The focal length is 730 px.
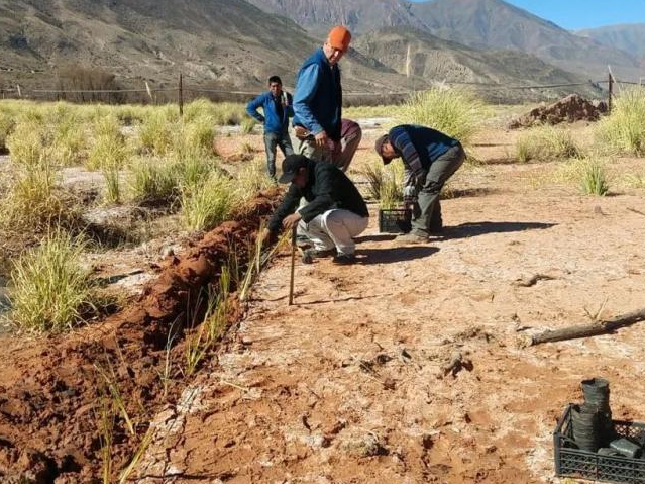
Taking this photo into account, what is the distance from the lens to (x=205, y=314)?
459 cm

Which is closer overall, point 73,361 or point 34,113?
point 73,361

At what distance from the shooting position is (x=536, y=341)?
398 centimetres

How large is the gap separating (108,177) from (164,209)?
745mm

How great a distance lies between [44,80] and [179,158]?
136 feet

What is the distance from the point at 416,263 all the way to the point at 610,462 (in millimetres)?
3054

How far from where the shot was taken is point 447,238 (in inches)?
253

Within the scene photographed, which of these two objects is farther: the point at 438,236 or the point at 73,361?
the point at 438,236

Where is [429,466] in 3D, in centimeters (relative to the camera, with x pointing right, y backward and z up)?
(43, -290, -89)

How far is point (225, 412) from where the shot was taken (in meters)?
3.34

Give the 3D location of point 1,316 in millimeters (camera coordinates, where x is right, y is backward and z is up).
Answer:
(-2012, -4644, -469)

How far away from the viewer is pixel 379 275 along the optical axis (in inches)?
214

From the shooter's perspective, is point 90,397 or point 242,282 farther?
point 242,282

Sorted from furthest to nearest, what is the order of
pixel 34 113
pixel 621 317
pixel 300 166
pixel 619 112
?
1. pixel 34 113
2. pixel 619 112
3. pixel 300 166
4. pixel 621 317

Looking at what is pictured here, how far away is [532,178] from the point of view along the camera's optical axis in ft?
33.2

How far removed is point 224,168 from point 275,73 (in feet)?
233

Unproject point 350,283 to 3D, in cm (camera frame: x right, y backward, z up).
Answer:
(20, -528, -30)

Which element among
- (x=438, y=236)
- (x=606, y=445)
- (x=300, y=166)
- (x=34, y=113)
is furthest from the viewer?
(x=34, y=113)

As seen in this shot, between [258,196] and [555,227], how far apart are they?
336 centimetres

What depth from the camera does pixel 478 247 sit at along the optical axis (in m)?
6.03

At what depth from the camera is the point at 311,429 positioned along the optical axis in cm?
318

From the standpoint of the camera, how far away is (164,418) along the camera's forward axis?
11.0 ft

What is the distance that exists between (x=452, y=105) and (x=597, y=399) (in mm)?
8427
